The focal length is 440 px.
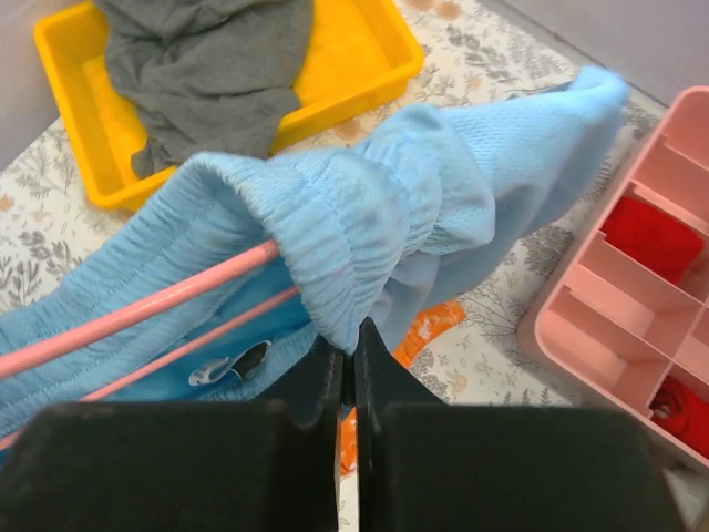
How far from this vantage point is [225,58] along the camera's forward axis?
480mm

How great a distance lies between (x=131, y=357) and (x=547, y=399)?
39.5 centimetres

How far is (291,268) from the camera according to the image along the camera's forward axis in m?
0.100

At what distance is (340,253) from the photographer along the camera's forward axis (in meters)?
0.106

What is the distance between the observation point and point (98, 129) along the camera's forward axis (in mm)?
496

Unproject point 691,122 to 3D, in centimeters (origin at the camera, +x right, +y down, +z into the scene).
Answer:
(33.5, -14.7, 42.7)

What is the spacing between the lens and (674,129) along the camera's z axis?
43.6cm

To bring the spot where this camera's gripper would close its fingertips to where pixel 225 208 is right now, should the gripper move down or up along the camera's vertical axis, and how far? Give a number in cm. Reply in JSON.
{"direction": "up", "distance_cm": 3.9}

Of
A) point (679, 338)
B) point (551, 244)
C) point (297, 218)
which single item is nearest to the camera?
point (297, 218)

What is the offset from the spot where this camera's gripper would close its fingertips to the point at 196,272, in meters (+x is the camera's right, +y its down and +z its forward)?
(-0.053, -0.019, 0.000)

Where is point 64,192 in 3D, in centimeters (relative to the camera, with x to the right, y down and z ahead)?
(-33.9, -9.2, 50.3)

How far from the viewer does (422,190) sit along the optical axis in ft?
0.412

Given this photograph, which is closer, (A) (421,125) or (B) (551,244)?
(A) (421,125)

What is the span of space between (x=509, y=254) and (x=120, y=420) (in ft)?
1.551

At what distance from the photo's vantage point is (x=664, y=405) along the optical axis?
0.380 meters

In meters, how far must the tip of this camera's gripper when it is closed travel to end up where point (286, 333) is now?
0.036

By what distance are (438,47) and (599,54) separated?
0.640 ft

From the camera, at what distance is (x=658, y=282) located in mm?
392

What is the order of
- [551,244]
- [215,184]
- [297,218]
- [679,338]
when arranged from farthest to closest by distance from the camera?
[551,244] → [679,338] → [215,184] → [297,218]

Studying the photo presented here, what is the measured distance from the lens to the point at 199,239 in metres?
0.143

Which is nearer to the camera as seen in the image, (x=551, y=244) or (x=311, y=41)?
(x=551, y=244)

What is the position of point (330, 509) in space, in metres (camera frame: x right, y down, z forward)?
(-0.004, 0.038, 0.069)

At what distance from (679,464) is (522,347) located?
18.5 cm

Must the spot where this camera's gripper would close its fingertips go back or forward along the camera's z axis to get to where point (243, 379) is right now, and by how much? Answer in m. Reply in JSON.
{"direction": "forward", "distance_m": 0.028}

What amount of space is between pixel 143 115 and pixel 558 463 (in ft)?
1.757

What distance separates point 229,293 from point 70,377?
77 mm
